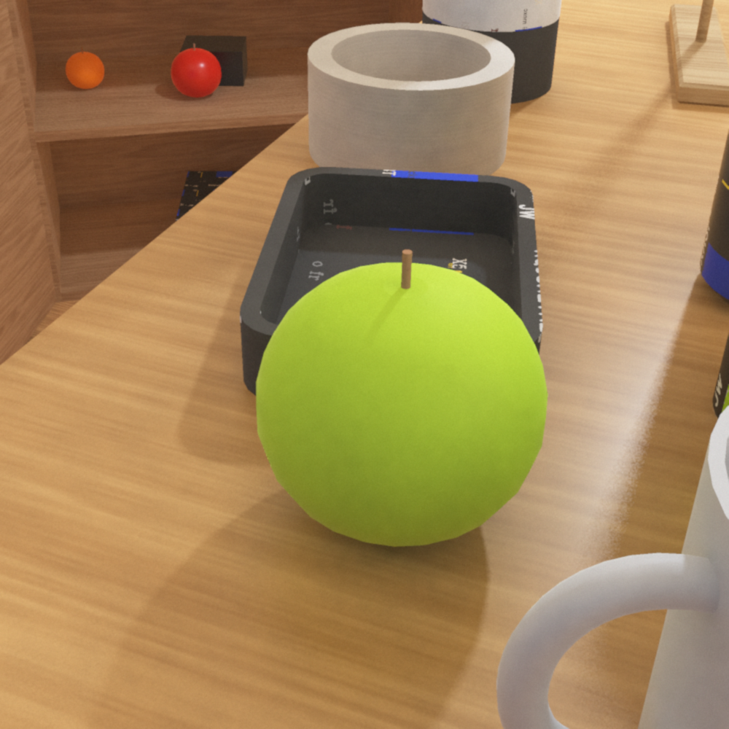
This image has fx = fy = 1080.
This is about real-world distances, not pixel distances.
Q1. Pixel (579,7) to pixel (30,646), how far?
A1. about 62.0 centimetres

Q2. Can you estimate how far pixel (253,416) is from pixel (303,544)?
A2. about 6.3 centimetres

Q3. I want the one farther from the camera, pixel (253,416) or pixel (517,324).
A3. pixel (253,416)

